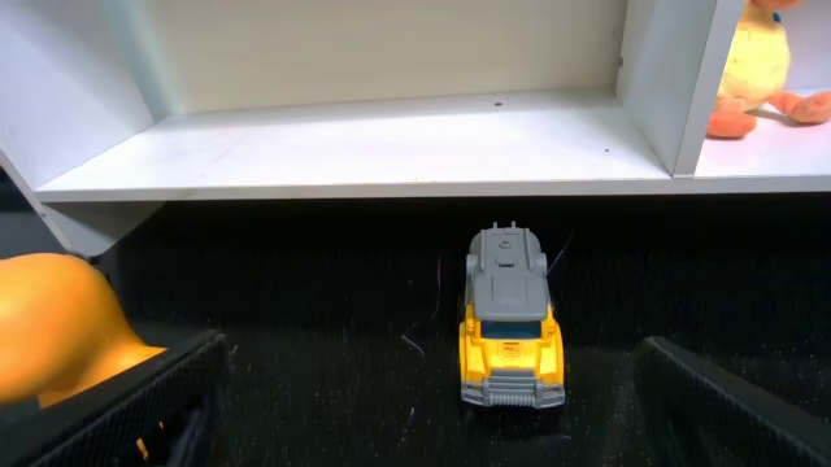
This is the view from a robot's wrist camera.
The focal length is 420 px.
Q1. If the camera were centred on the orange toy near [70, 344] and should pan to centre the truck, which pan direction would be an error, left or right?
A1. left

Q2. Moving the orange toy away from the photo's centre by pulling: which side is the puller on, right or left?
A2. left

